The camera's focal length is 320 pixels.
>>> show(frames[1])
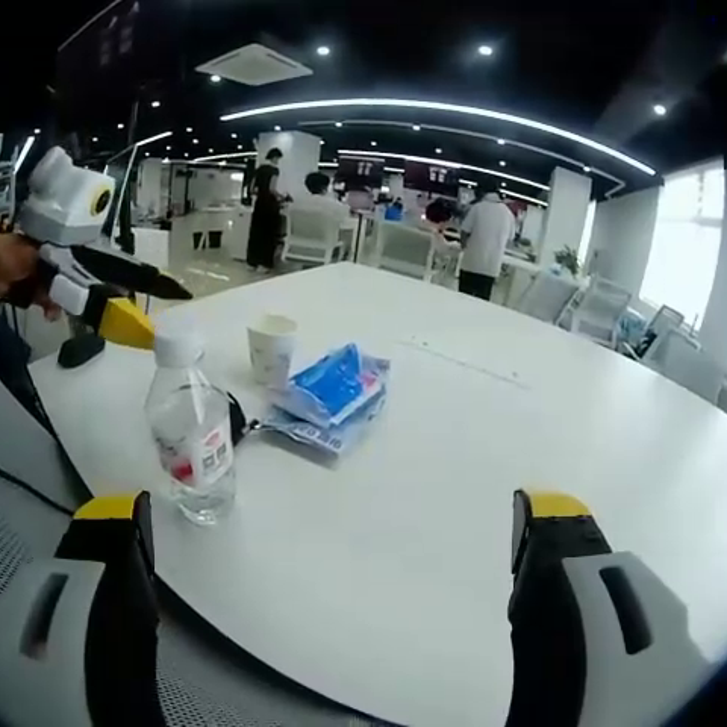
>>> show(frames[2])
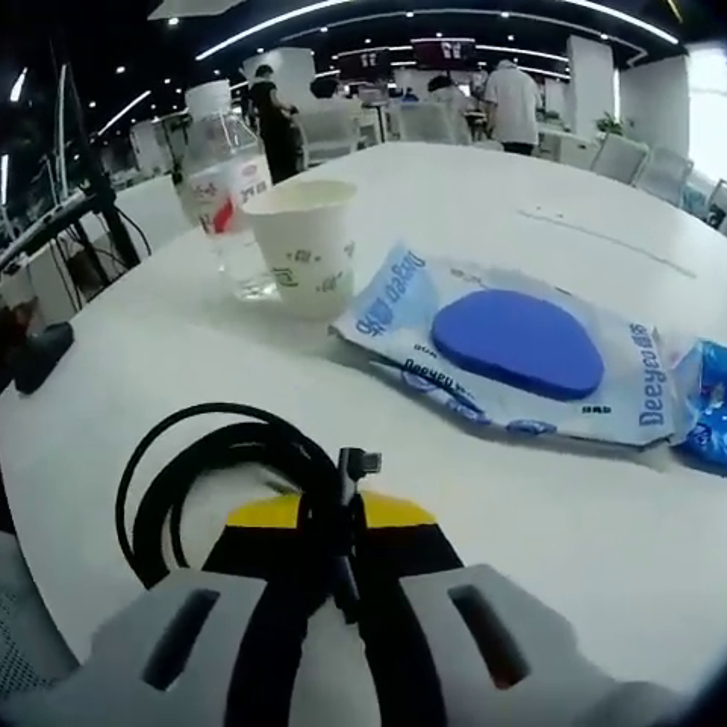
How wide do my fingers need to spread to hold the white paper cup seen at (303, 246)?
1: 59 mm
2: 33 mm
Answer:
1
